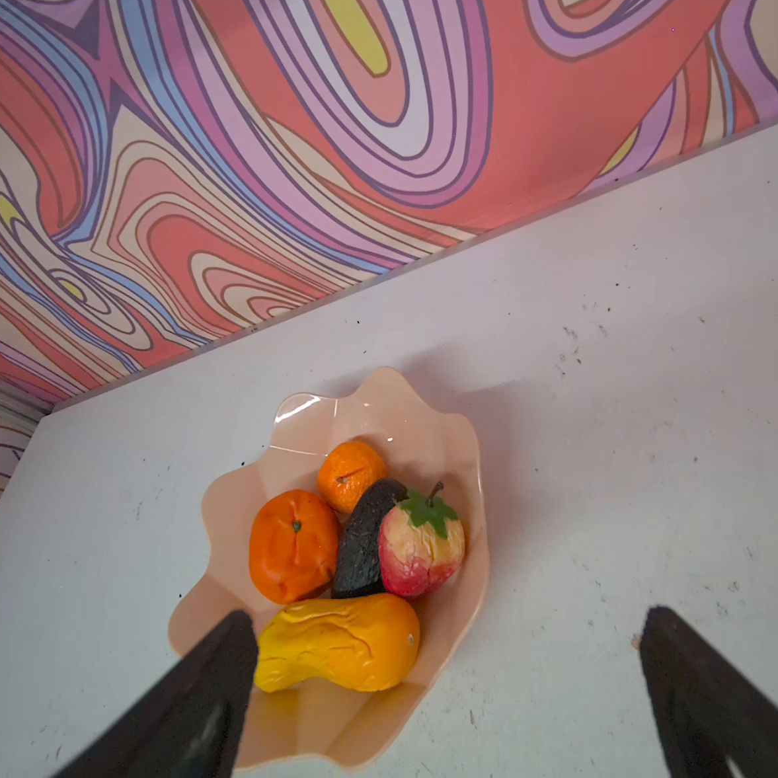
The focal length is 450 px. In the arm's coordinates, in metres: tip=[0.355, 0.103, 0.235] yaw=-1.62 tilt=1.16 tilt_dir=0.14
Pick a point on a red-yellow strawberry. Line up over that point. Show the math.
Red-yellow strawberry: pixel (423, 547)
Spot straight below the gripper: (591, 699)
Error right in the picture ≈ -0.077 m
Error up in the picture ≈ 0.071 m
Picture right, in the arm's axes = (cos(yaw), sin(yaw)) = (cos(-1.62), sin(-1.62)) = (-0.049, -0.999)
Picture up, in the arm's axes = (-sin(yaw), cos(yaw)) = (0.999, -0.049)
Move = error right · picture right + error up · picture up = -0.077 · (-0.049, -0.999) + 0.071 · (0.999, -0.049) = (0.075, 0.073) m
Goal = tip + move = (0.355, 0.103) + (0.075, 0.073) = (0.430, 0.176) m
Length of the move = √(0.075² + 0.073²) = 0.105 m
Lined up before the move (within 0.02 m)? 0.105 ≥ 0.02, so no
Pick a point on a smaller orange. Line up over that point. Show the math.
Smaller orange: pixel (350, 476)
Spot straight below the gripper: (591, 699)
Error right in the picture ≈ -0.148 m
Error up in the picture ≈ 0.138 m
Picture right, in the arm's axes = (cos(yaw), sin(yaw)) = (cos(-1.62), sin(-1.62)) = (-0.049, -0.999)
Picture up, in the arm's axes = (-sin(yaw), cos(yaw)) = (0.999, -0.049)
Move = error right · picture right + error up · picture up = -0.148 · (-0.049, -0.999) + 0.138 · (0.999, -0.049) = (0.145, 0.141) m
Goal = tip + move = (0.355, 0.103) + (0.145, 0.141) = (0.500, 0.244) m
Length of the move = √(0.145² + 0.141²) = 0.202 m
Lined up before the move (within 0.02 m)? 0.202 ≥ 0.02, so no
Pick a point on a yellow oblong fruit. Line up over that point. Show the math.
Yellow oblong fruit: pixel (340, 644)
Spot straight below the gripper: (591, 699)
Error right in the picture ≈ -0.130 m
Error up in the picture ≈ 0.027 m
Picture right, in the arm's axes = (cos(yaw), sin(yaw)) = (cos(-1.62), sin(-1.62)) = (-0.049, -0.999)
Picture up, in the arm's axes = (-sin(yaw), cos(yaw)) = (0.999, -0.049)
Move = error right · picture right + error up · picture up = -0.130 · (-0.049, -0.999) + 0.027 · (0.999, -0.049) = (0.033, 0.129) m
Goal = tip + move = (0.355, 0.103) + (0.033, 0.129) = (0.388, 0.232) m
Length of the move = √(0.033² + 0.129²) = 0.133 m
Lined up before the move (within 0.02 m)? 0.133 ≥ 0.02, so no
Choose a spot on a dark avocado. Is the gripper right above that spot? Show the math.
Dark avocado: pixel (365, 541)
Spot straight below the gripper: (591, 699)
Error right in the picture ≈ -0.127 m
Error up in the picture ≈ 0.087 m
Picture right, in the arm's axes = (cos(yaw), sin(yaw)) = (cos(-1.62), sin(-1.62)) = (-0.049, -0.999)
Picture up, in the arm's axes = (-sin(yaw), cos(yaw)) = (0.999, -0.049)
Move = error right · picture right + error up · picture up = -0.127 · (-0.049, -0.999) + 0.087 · (0.999, -0.049) = (0.093, 0.123) m
Goal = tip + move = (0.355, 0.103) + (0.093, 0.123) = (0.448, 0.226) m
Length of the move = √(0.093² + 0.123²) = 0.154 m
Lined up (within 0.02 m)? 0.154 ≥ 0.02, so no
